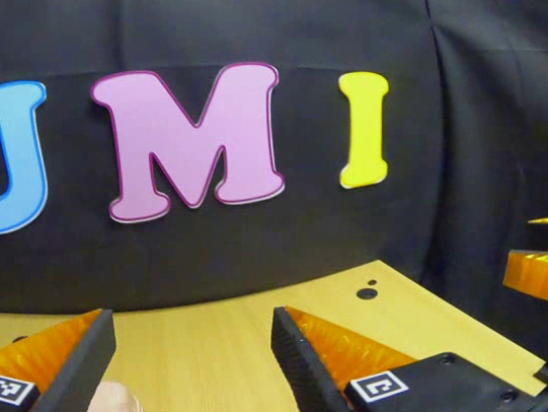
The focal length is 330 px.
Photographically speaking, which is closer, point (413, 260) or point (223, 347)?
point (223, 347)

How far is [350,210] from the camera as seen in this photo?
83.6cm

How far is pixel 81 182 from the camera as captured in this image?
545 mm

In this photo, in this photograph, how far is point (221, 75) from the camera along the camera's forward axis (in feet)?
1.921

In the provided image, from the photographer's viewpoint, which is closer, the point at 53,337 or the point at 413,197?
the point at 53,337

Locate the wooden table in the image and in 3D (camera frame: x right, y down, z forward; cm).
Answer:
[213, 402], at (-8.2, 41.4, 49.5)

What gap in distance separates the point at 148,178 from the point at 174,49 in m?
0.289

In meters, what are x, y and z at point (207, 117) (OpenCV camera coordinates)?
(-0.125, -0.192, 0.598)

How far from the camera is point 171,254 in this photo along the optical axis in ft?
2.257

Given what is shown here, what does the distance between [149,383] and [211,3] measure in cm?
87.2

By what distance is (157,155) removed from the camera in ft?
1.913

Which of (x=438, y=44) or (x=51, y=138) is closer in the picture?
(x=51, y=138)

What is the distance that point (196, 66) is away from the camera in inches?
22.16

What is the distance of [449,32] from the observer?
787mm

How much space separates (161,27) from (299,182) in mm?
473

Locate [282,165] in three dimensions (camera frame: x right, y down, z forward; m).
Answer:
(0.019, -0.097, 0.710)

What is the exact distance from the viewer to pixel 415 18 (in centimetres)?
76.8

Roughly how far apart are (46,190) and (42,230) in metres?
0.110
